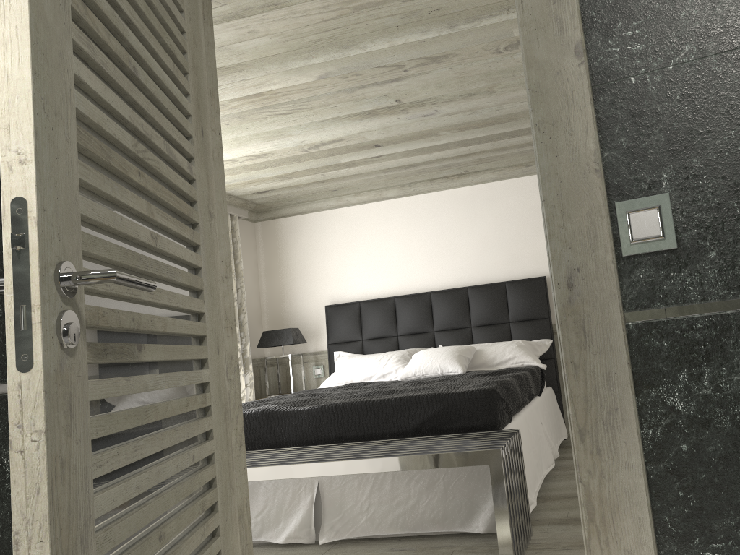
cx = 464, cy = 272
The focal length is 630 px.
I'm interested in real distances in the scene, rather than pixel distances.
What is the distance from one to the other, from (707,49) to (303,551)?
10.8 feet

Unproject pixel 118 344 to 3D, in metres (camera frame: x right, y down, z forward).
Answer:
(-0.67, 0.14, 1.22)

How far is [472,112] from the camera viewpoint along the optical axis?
4.83 metres

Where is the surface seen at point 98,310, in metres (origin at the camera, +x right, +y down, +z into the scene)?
(-0.67, 0.07, 1.15)

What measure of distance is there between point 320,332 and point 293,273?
2.41ft

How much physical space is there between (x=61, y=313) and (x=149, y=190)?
535 mm

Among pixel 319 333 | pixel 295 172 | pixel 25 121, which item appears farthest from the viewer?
pixel 319 333

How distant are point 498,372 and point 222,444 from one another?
325 centimetres

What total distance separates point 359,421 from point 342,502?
46 cm

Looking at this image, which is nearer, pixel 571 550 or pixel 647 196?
pixel 647 196

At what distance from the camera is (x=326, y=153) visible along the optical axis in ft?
17.8

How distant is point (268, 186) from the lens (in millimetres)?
6188

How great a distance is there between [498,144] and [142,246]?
453cm

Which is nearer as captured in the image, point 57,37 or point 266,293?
point 57,37

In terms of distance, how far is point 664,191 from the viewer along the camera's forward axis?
145 centimetres

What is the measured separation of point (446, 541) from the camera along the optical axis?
3420mm

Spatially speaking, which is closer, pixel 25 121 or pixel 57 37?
pixel 25 121

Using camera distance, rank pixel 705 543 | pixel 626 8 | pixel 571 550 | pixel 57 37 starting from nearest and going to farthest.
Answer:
pixel 57 37 < pixel 705 543 < pixel 626 8 < pixel 571 550

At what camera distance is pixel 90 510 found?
3.44 ft

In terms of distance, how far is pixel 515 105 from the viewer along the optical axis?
479 centimetres

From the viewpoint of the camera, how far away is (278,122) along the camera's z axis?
4596mm

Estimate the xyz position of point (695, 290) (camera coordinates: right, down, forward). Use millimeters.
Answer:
(517, 39, 1415)

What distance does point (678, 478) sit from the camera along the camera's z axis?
4.61 feet
